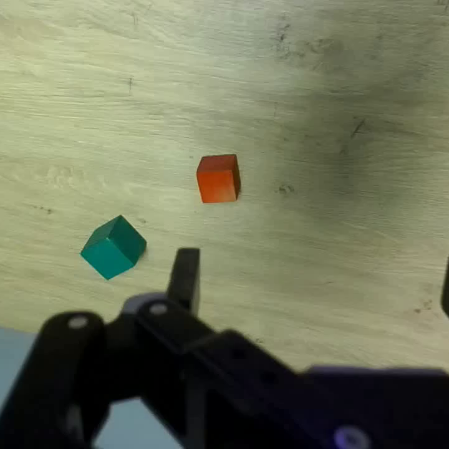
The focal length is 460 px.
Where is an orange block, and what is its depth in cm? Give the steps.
Location: (216, 172)
Opposite edges: (216, 155), (220, 201)
Apparent span = sqrt((220 - 216)^2 + (201 - 155)^2) = 46 px
Real span ≈ 5.1 cm
Distance from the camera = focal length * real span / apparent span = 460 * 5.1 / 46 = 51.0 cm
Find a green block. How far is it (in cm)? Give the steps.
Location: (114, 247)
Opposite edges: (94, 268), (134, 228)
Apparent span = sqrt((134 - 94)^2 + (268 - 228)^2) = 57 px
Real span ≈ 7.0 cm
Distance from the camera = focal length * real span / apparent span = 460 * 7.0 / 57 = 56.5 cm
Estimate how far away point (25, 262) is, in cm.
64.9
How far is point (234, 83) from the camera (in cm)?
46.2
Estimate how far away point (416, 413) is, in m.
0.09
